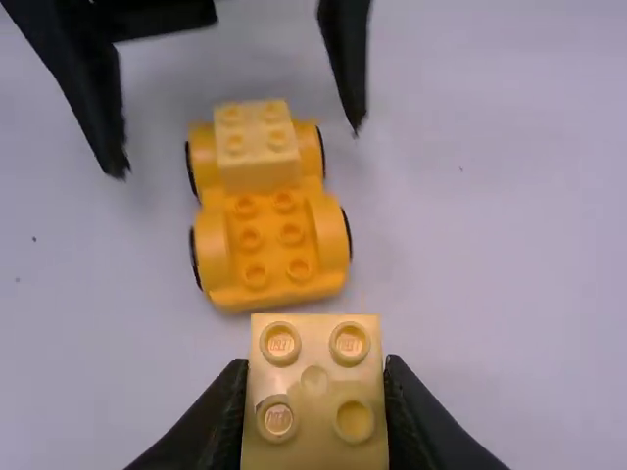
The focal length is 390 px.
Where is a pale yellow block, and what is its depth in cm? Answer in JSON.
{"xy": [314, 416], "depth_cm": 8.4}
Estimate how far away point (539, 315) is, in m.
0.16
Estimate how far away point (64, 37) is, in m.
0.13
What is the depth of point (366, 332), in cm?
9.1
